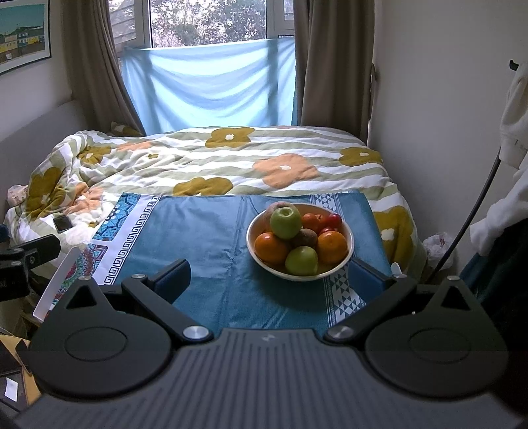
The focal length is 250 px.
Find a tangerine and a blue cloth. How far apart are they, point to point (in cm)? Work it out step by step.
Tangerine: at (270, 247), depth ≈ 41.0 cm
Blue cloth: at (239, 82), depth ≈ 162.1 cm
Difference across the image ≈ 96.7 cm
Depth difference = 162.1 - 41.0 = 121.1 cm
Total distance = sqrt(difference across the image^2 + depth difference^2) = sqrt(96.7^2 + 121.1^2) = 155.0 cm
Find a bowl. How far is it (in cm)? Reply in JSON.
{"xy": [257, 225], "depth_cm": 49.4}
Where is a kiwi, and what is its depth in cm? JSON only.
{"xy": [307, 237], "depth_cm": 41.9}
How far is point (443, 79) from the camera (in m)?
0.718
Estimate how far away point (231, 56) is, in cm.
150.6
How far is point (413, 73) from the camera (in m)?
0.929
